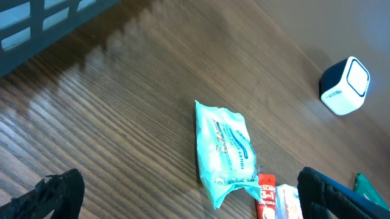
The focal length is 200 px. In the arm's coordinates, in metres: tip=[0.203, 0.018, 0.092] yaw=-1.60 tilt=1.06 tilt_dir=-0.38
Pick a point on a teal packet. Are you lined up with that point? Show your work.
Teal packet: at (222, 146)
Going straight down, the gripper lands at: (130, 196)
Offset right in the image ~ 0.081 m
Offset up in the image ~ 0.053 m
Image right, in the arm's axes = (cos(yaw), sin(yaw)) = (cos(-1.60), sin(-1.60)) = (-0.029, -1.000)
Image up, in the arm's axes = (-sin(yaw), cos(yaw)) = (1.000, -0.029)
Move = offset right * image right + offset up * image up = 0.081 * (-0.029, -1.000) + 0.053 * (1.000, -0.029) = (0.051, -0.083) m
New position = tip + move = (0.203, 0.018) + (0.051, -0.083) = (0.254, -0.065) m
Length of the move = sqrt(0.051**2 + (-0.083)**2) = 0.097 m
Lined up (within 0.02 m)? 0.097 >= 0.02, so no
